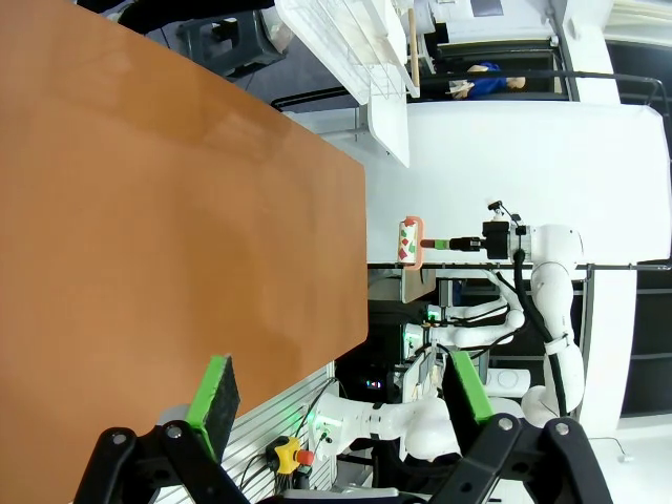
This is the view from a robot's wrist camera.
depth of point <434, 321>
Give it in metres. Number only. 2.183
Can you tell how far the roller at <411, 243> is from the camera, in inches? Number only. 36.6
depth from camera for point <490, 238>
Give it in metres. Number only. 0.834
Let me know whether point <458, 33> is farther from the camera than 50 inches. yes
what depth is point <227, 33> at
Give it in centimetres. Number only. 154.5
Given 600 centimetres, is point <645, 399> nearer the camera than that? yes
